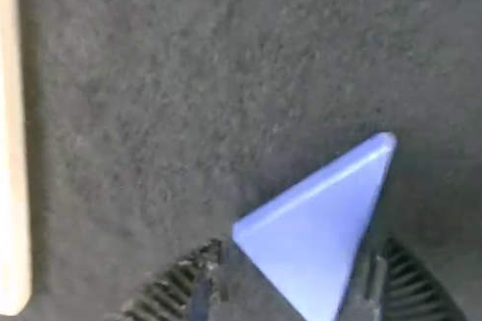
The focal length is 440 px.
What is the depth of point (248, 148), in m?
0.12
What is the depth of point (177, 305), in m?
0.10
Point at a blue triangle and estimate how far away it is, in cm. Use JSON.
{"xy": [314, 224], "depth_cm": 11.7}
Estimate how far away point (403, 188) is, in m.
0.12
